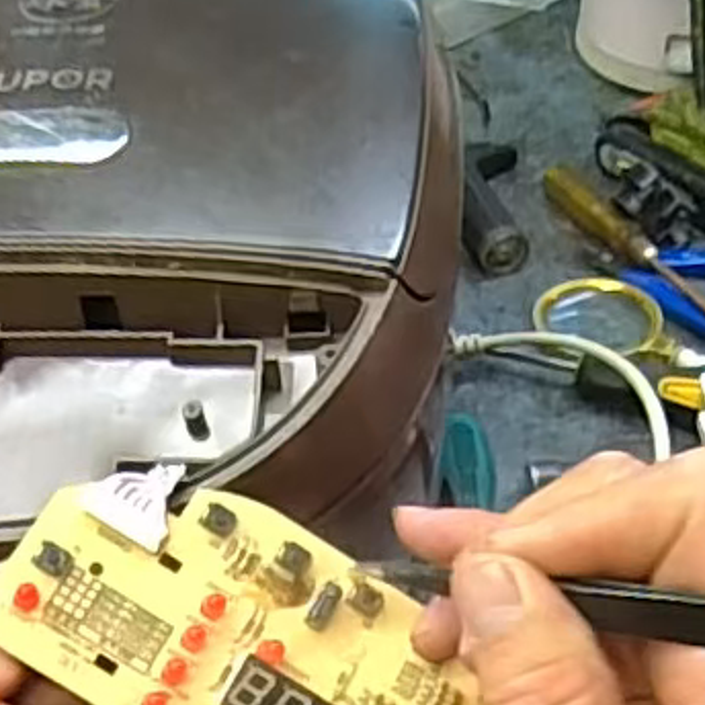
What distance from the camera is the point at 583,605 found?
228 mm

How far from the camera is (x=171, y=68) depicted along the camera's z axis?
0.373 meters

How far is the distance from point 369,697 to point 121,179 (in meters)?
0.164

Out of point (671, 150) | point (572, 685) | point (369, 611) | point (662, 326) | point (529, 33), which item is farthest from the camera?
point (529, 33)

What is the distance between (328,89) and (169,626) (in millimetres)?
182

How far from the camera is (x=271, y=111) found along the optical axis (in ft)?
1.183

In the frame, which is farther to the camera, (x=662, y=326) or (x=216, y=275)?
(x=662, y=326)

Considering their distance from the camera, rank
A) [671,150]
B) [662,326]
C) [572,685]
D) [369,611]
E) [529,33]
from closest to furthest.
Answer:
[572,685]
[369,611]
[662,326]
[671,150]
[529,33]

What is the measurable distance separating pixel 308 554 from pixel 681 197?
47.0 centimetres

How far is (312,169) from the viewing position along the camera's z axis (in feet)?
1.141

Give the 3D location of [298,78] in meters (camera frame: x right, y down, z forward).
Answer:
(-0.017, -0.086, 0.373)

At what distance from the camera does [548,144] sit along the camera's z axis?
0.801 meters

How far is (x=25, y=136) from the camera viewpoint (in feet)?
1.147

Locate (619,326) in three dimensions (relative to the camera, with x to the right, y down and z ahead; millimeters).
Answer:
(150, -14, 654)

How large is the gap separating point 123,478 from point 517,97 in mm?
628

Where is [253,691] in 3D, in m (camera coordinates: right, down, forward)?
(-0.023, 0.078, 0.263)

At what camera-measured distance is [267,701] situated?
26.3 centimetres

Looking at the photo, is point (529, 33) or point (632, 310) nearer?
point (632, 310)

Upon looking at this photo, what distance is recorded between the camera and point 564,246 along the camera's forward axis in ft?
2.363

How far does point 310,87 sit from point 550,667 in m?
0.216

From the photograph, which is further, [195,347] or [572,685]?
[195,347]

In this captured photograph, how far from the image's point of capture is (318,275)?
328 mm

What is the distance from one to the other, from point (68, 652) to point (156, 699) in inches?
0.91
